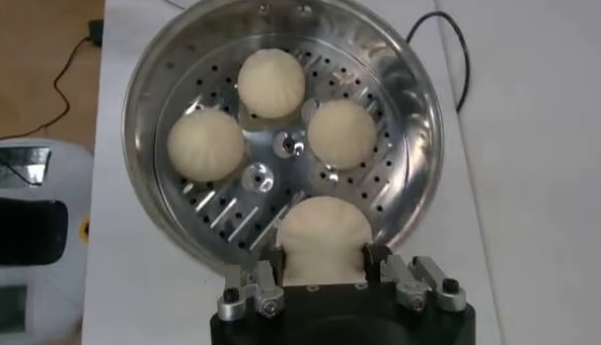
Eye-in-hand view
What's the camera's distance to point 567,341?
~50.1 cm.
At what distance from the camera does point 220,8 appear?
~34.7 cm.
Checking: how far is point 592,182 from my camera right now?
~58.6 cm.
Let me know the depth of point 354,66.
~39.0 cm.
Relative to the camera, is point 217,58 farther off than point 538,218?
No.
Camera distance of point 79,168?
~98.0 cm.
